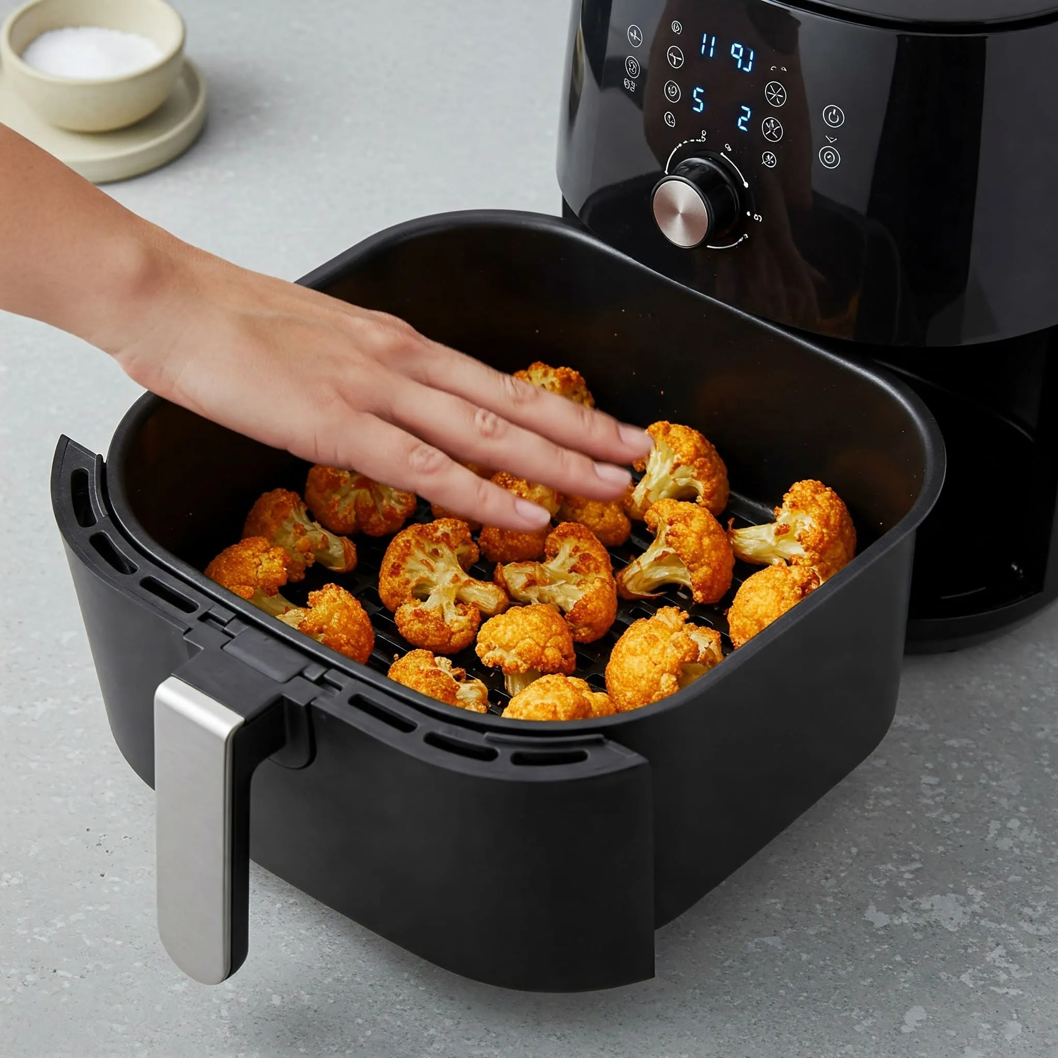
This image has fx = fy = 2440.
| the black dial width | 3 cm |
| the stainless steel basket handle span across | 3 cm |
| grip width for the roasted cauliflower piece at (x=436, y=586) | 4 cm |
| estimated width of the air fryer basket | 25 cm |
